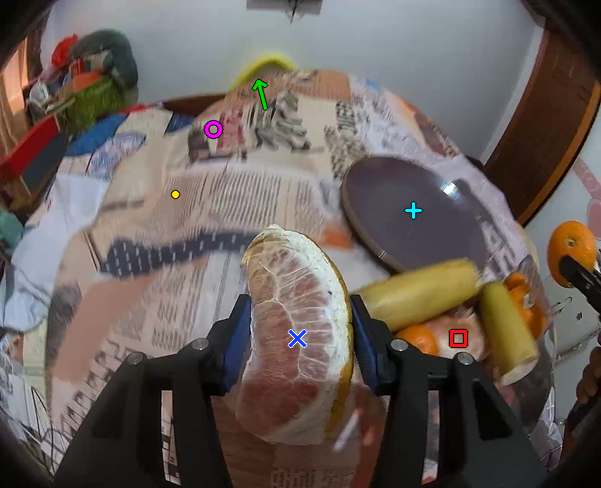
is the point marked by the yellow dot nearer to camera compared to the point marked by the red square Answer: No
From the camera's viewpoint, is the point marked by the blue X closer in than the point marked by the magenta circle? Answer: Yes
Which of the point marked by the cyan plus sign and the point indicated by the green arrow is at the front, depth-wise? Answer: The point marked by the cyan plus sign
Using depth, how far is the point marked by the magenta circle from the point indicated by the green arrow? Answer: 39.4 centimeters
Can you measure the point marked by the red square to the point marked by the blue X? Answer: 13.9 centimeters
